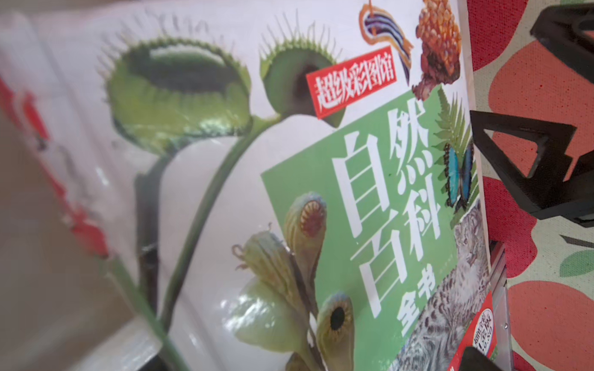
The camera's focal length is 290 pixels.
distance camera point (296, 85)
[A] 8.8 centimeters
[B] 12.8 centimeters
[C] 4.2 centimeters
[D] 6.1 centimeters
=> A
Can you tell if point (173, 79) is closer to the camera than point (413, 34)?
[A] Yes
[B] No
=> A
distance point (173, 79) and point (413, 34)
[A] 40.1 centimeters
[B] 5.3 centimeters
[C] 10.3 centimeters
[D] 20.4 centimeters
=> C
